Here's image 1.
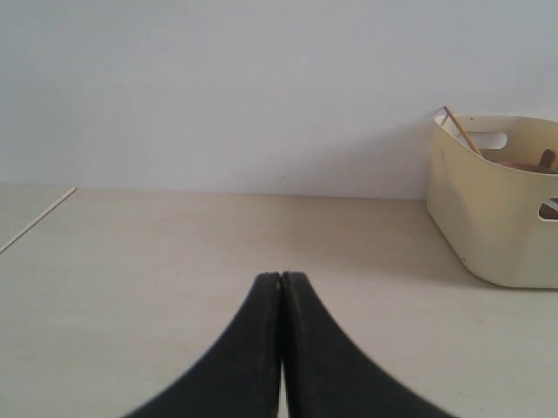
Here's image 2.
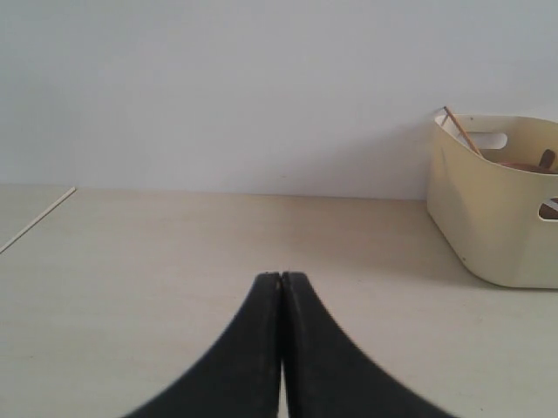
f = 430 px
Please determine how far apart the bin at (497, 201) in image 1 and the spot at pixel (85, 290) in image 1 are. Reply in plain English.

Around 445 millimeters.

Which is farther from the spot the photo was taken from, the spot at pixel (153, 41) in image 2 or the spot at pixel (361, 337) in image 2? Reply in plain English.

That's the spot at pixel (153, 41) in image 2.

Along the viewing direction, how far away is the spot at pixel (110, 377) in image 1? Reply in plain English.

Estimated at 361 millimeters.

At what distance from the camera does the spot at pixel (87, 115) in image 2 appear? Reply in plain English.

652 millimeters from the camera.

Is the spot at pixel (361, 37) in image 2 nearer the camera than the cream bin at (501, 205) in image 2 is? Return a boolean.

False

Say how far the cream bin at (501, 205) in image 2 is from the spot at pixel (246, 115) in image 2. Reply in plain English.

About 361 millimeters.

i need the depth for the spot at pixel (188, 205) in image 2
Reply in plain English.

Roughly 654 millimeters.

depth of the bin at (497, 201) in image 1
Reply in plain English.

Estimated at 450 millimeters.

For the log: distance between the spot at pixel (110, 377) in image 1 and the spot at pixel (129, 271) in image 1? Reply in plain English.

Somewhere around 154 millimeters.

